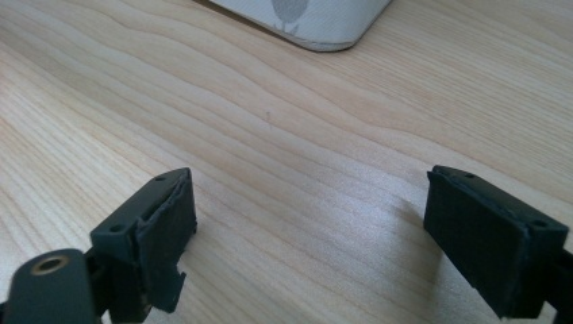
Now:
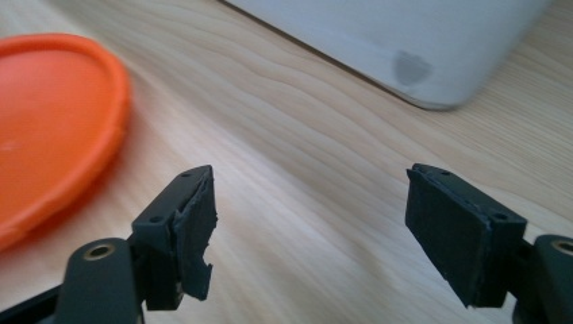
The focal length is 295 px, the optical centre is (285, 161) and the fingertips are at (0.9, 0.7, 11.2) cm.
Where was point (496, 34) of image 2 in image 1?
out of view
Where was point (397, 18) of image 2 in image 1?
out of view
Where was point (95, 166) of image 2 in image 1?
out of view
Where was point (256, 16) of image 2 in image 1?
out of view
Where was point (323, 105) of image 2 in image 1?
[201, 55]
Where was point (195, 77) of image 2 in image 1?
[44, 33]
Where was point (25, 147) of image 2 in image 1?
out of view
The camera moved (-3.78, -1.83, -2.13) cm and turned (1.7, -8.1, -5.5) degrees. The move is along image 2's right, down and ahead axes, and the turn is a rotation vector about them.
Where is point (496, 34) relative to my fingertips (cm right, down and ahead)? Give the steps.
Same point in image 1: out of view, so can't triangulate
Depth by eye: about 12.0 cm
Right of the camera: about 8.7 cm
Down from the camera: about -5.3 cm
Offset = (right, down, depth) - fingertips = (8.7, -5.3, 12.0) - (0.9, 0.7, 11.2) = (7.8, -6.0, 0.8) cm
Between the fingers? no
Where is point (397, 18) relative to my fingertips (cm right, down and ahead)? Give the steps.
Same point in image 1: out of view, so can't triangulate
Depth by eye: about 13.4 cm
Right of the camera = (x - centre x) * depth / focal length = (397 - 285) * 13.4 / 295 = 5.1 cm
Down from the camera = (y - centre y) * depth / focal length = (18 - 161) * 13.4 / 295 = -6.5 cm
Offset = (right, down, depth) - fingertips = (5.1, -6.5, 13.4) - (0.9, 0.7, 11.2) = (4.2, -7.2, 2.2) cm
Between the fingers? no
